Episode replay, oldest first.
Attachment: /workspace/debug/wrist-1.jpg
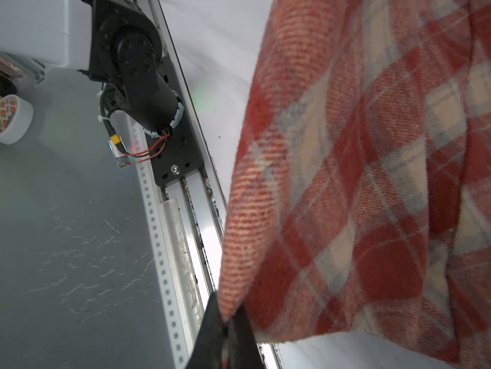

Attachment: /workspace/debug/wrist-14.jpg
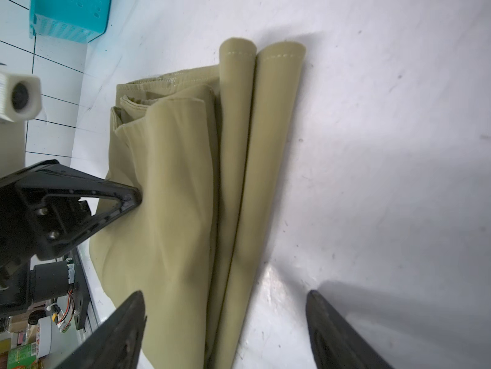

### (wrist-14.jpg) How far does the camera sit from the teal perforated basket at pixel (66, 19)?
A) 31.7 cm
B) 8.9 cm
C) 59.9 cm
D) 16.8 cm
A) 31.7 cm

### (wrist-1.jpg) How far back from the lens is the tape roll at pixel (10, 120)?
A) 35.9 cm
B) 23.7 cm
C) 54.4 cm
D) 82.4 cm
A) 35.9 cm

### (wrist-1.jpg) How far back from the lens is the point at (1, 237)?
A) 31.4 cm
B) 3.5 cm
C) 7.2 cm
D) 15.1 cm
A) 31.4 cm

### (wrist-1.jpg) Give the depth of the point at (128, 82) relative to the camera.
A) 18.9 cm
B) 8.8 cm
A) 18.9 cm

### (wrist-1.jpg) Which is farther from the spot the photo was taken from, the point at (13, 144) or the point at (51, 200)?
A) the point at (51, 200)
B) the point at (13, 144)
B) the point at (13, 144)

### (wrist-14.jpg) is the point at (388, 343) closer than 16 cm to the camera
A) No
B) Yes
B) Yes

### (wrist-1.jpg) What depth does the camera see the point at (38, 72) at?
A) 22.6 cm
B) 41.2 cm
B) 41.2 cm

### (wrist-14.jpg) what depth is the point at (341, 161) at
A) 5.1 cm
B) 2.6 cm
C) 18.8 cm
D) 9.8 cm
D) 9.8 cm

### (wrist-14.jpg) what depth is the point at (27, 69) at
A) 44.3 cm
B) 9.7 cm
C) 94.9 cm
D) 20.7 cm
A) 44.3 cm

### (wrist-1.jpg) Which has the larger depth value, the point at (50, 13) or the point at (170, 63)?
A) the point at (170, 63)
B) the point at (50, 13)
A) the point at (170, 63)

